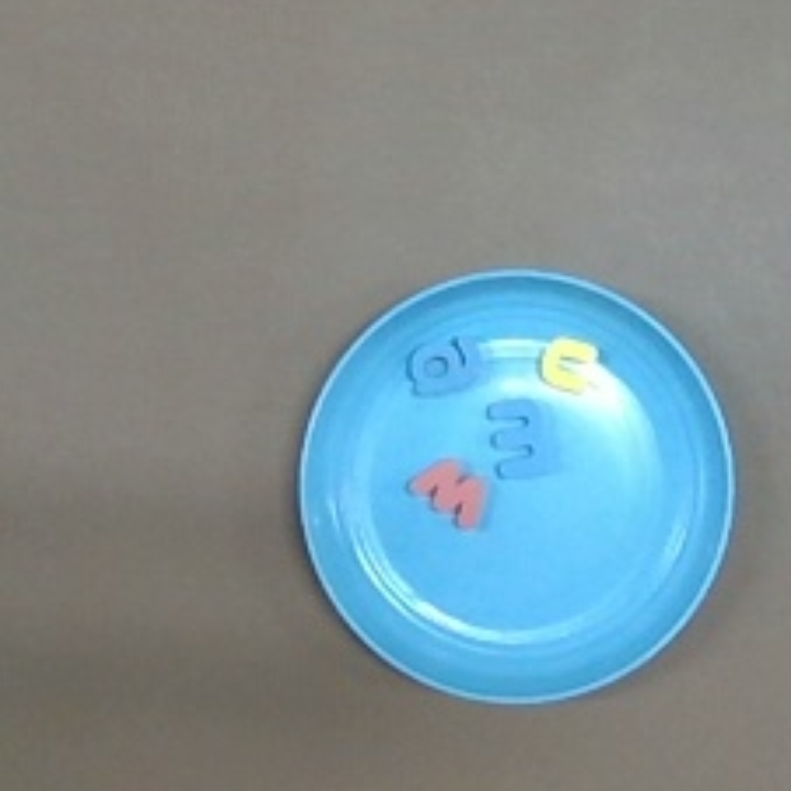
the blue plate, width
1: 336 mm
2: 114 mm
3: 196 mm
=> 3
How far into the scene is the blue plate, counting from the camera?
1: 633 mm
2: 3124 mm
3: 1834 mm
4: 1077 mm
=> 1
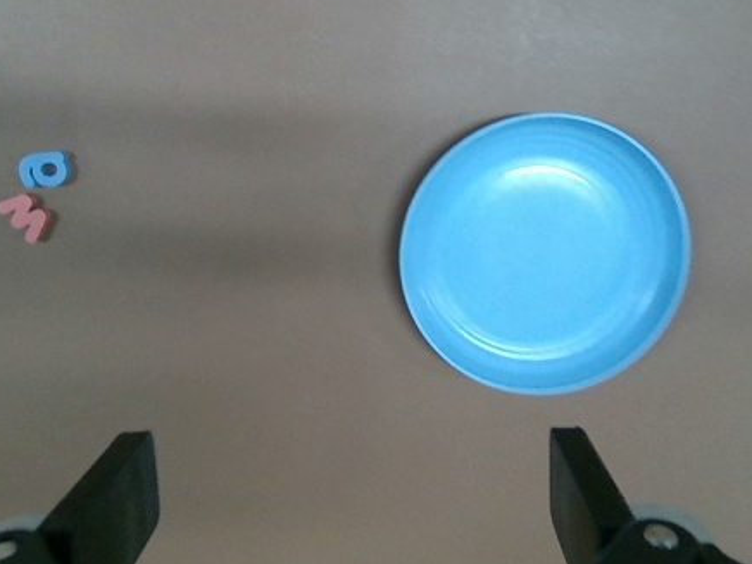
How far into the scene is the blue plate, counting from the camera?
1: 255 mm
2: 469 mm
=> 2
